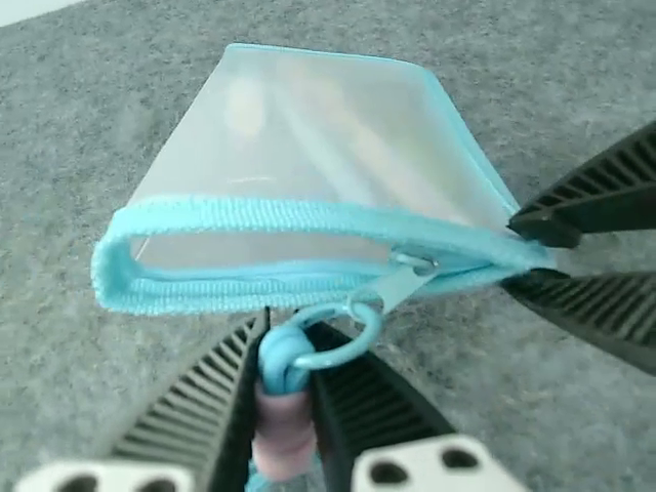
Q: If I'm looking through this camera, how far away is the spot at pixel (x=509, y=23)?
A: 26.3 cm
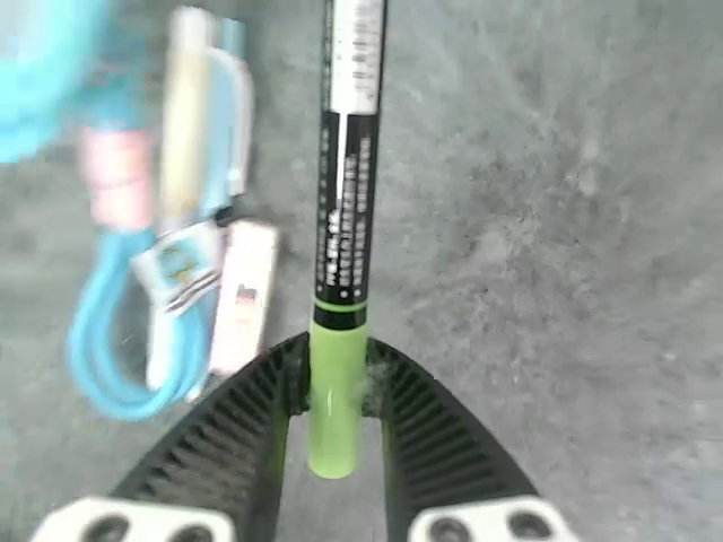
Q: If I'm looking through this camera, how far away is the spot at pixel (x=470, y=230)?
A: 20.8 cm
